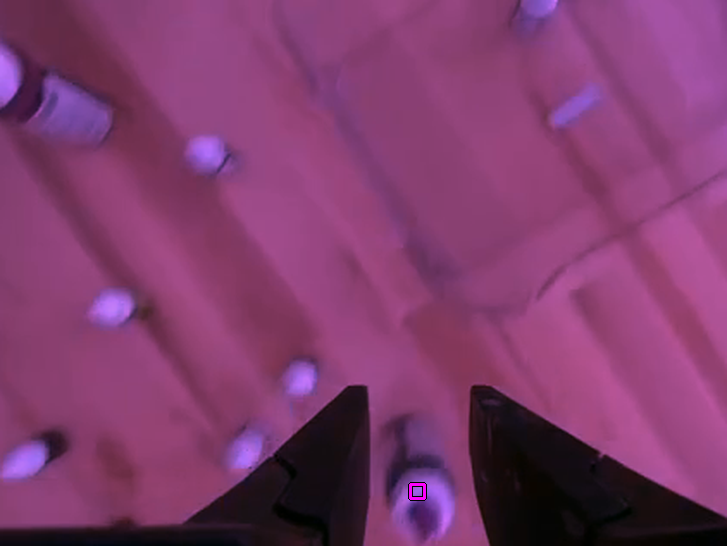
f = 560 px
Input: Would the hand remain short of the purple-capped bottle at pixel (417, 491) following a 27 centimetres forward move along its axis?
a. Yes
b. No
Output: b
